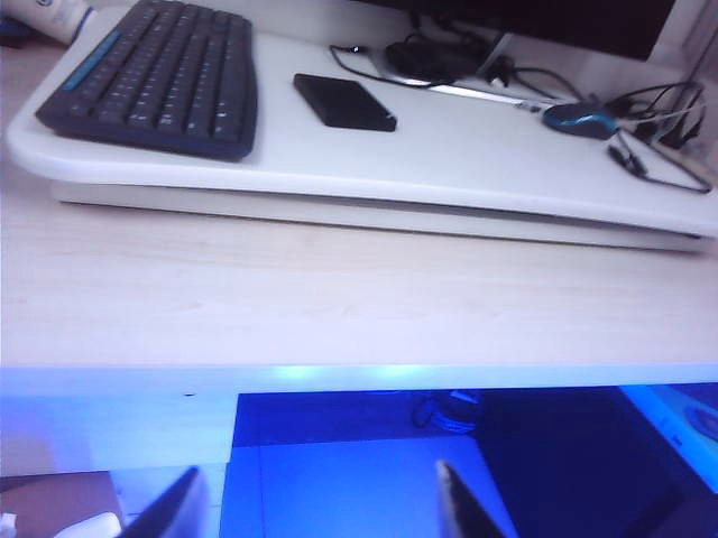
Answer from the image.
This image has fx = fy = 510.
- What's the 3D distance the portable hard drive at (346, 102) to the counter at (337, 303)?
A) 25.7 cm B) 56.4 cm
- A
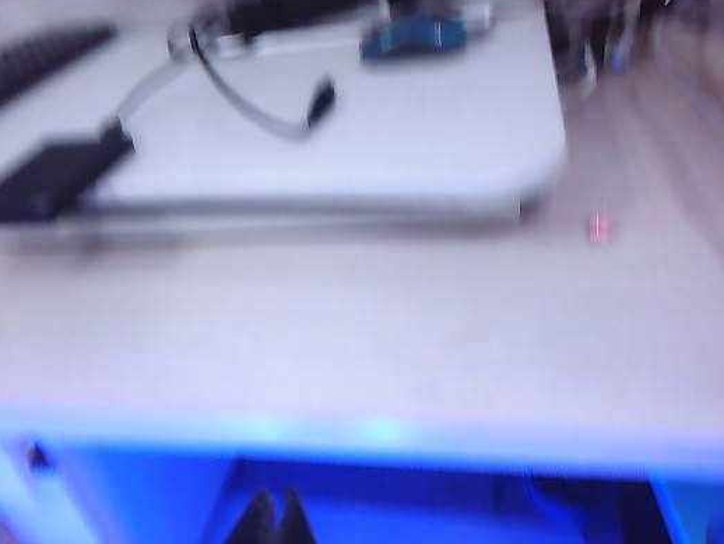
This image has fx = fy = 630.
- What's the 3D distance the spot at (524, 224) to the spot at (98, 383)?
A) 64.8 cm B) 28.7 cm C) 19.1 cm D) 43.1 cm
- B
